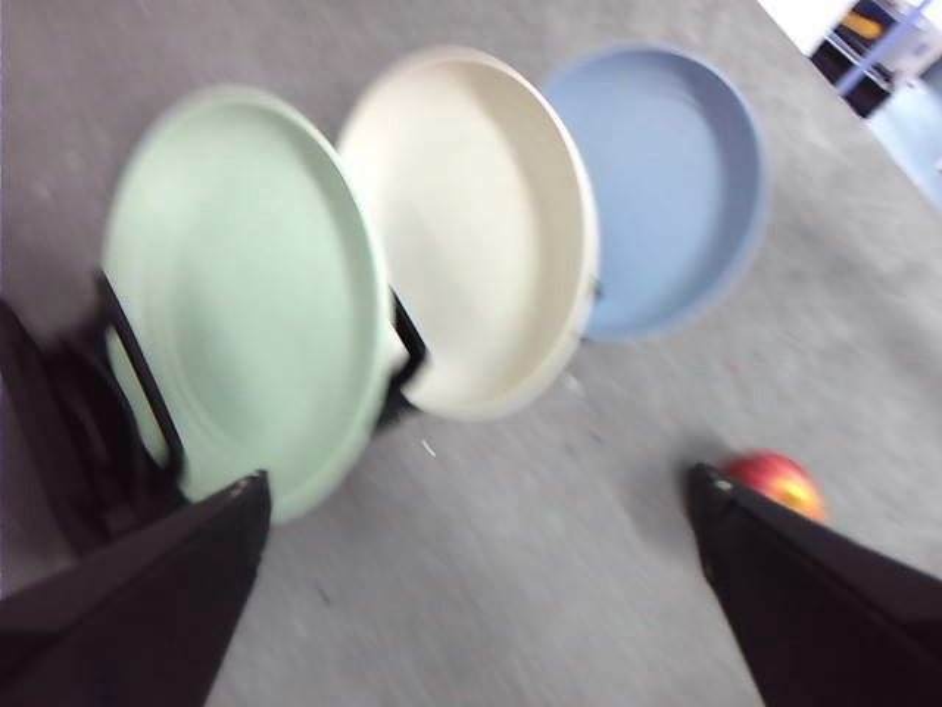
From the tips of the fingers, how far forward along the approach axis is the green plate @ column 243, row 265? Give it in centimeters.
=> Still 23.5 centimeters.
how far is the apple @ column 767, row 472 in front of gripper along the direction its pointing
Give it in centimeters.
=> I'd say 27.4 centimeters.
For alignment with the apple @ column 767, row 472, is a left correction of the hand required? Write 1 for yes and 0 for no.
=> 0
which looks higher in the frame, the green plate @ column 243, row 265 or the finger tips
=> The green plate @ column 243, row 265 is higher in the frame.
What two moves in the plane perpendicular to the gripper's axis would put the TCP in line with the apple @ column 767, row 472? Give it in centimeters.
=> The gripper should go 18.9 centimeters to the right and 15.7 centimeters down.
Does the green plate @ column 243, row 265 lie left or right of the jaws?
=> Left for the green plate @ column 243, row 265.
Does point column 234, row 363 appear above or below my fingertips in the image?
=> In the image, point column 234, row 363 is above the fingertips.
